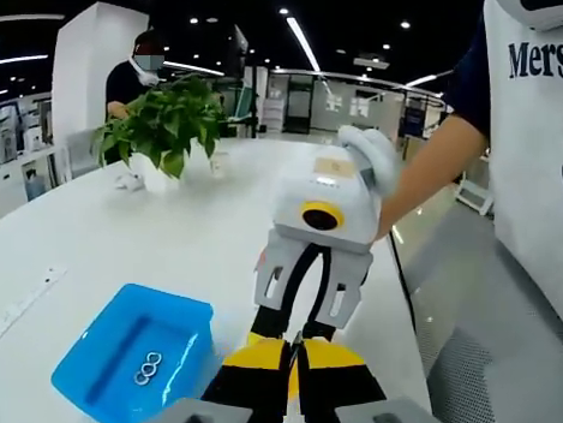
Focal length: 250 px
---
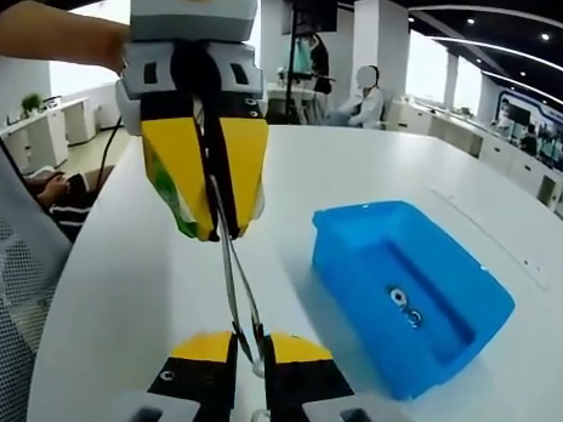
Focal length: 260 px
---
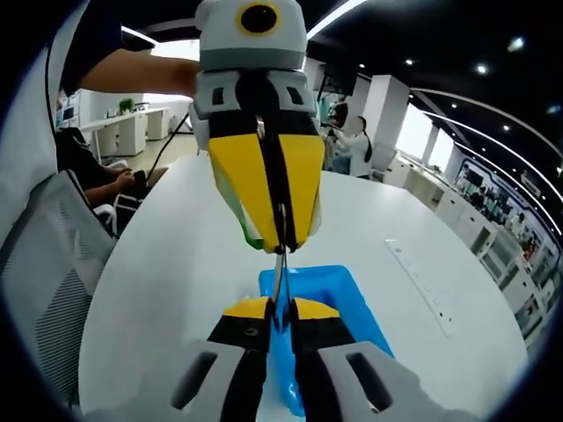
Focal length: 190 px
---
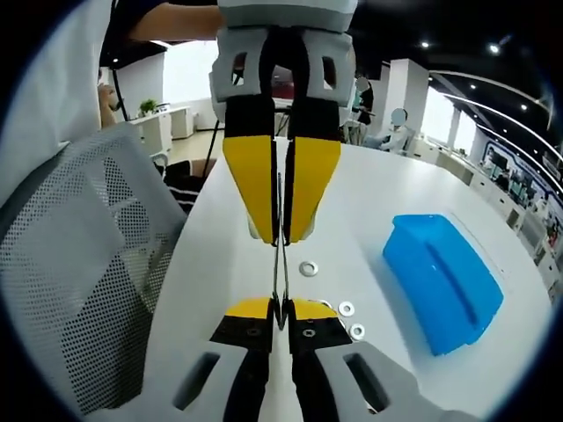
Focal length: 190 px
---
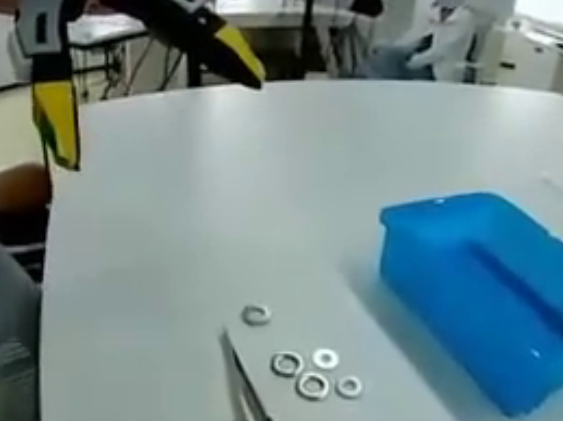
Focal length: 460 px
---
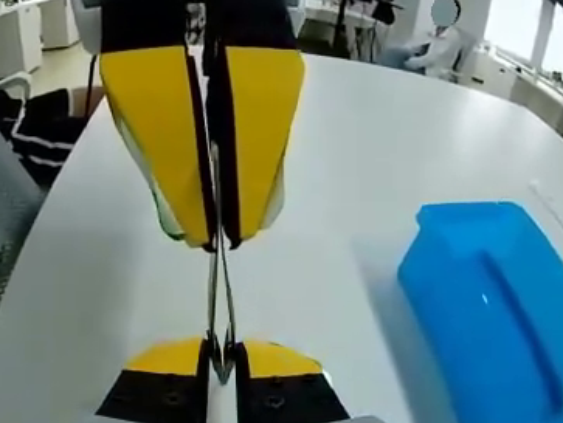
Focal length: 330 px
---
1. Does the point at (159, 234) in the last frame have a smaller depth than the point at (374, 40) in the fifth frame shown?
yes
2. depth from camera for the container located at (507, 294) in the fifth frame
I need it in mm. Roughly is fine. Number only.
320
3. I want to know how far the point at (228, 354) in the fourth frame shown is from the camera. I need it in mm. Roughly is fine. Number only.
49
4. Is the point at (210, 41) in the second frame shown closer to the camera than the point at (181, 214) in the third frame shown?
yes
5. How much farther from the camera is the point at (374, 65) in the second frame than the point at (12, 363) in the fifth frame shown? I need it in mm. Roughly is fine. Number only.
1855
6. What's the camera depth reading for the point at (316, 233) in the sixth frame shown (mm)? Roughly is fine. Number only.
232
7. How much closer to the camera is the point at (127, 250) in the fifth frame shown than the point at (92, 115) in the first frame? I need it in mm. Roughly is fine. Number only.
1838
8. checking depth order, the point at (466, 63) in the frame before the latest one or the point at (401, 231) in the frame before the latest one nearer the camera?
point at (401, 231) in the frame before the latest one
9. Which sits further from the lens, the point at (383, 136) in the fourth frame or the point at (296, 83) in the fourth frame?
point at (383, 136) in the fourth frame
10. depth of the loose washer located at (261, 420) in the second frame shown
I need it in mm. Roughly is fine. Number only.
114
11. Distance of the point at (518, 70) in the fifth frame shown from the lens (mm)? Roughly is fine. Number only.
3118
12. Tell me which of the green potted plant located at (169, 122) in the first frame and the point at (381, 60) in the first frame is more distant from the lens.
point at (381, 60) in the first frame
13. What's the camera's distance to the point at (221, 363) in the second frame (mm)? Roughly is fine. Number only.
77
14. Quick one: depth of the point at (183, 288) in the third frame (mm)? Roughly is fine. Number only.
212
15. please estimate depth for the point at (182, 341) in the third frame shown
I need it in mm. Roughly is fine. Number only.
151
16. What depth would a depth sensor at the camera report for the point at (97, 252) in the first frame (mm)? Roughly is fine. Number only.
391
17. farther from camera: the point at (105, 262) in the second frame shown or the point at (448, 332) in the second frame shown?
point at (105, 262) in the second frame shown
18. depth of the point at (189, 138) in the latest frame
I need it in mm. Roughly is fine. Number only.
68
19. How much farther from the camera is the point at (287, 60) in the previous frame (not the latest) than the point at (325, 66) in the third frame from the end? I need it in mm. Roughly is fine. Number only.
2575
